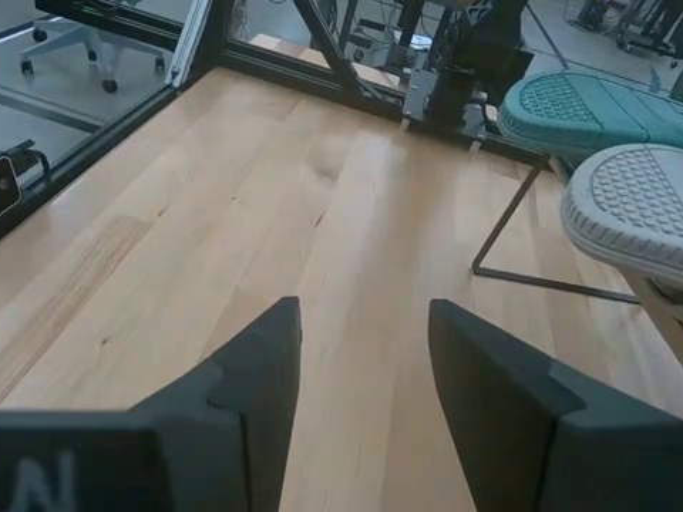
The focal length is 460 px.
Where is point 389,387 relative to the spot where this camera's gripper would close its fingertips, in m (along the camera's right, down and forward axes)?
(0.030, 0.078, 0.234)

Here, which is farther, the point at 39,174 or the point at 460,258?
the point at 460,258

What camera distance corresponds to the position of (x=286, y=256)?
41.8 centimetres

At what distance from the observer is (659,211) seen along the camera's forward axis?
0.20 metres

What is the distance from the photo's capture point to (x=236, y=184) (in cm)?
48.0

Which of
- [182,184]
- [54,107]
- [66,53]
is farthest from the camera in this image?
[66,53]

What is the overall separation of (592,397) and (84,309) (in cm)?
34.0

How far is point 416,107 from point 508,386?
664 mm

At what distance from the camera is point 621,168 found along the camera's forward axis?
22.5 cm

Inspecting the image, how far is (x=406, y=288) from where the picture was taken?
0.43 metres

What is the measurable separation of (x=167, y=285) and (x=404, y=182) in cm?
31.7

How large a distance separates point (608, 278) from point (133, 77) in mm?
2344

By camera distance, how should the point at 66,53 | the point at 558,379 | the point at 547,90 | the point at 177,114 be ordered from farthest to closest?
the point at 66,53, the point at 177,114, the point at 547,90, the point at 558,379

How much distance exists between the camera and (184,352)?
1.053ft

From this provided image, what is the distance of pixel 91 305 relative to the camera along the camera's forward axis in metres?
0.33

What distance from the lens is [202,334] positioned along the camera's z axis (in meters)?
0.34

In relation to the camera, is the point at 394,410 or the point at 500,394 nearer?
the point at 500,394

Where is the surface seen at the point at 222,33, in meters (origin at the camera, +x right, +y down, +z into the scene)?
(-0.172, -0.321, 0.660)

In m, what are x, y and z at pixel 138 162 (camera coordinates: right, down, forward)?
(-0.207, -0.095, 0.464)

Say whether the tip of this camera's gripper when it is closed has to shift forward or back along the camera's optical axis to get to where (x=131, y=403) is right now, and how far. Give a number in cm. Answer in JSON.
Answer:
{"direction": "forward", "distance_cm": 17.4}

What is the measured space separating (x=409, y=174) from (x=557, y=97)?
29.7 centimetres

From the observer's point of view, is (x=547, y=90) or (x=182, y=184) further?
(x=182, y=184)

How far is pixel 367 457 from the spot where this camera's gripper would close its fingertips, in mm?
221

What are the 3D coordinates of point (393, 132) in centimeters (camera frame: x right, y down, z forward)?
(7.2, -17.3, 65.8)

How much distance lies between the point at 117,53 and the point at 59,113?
2.271 feet

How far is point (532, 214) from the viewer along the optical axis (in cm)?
58.5

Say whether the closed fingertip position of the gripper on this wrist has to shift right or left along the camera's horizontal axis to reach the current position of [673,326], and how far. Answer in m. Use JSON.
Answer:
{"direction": "right", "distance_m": 0.134}
